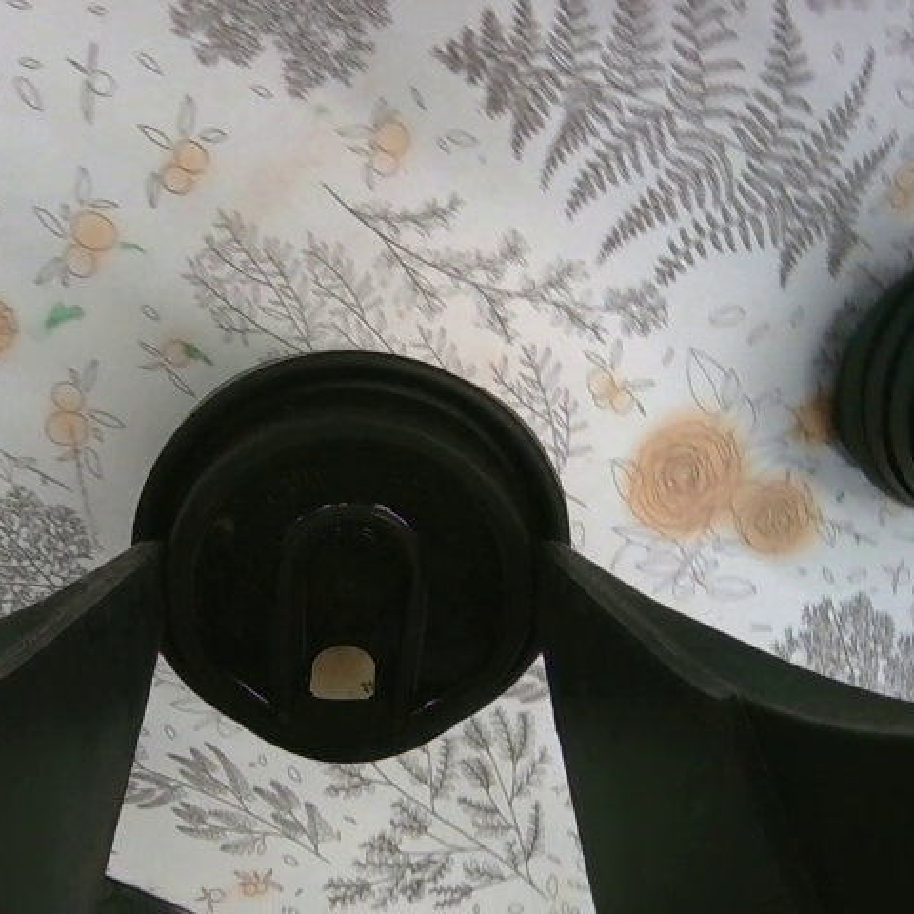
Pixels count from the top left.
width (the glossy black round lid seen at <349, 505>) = 7.9 cm.
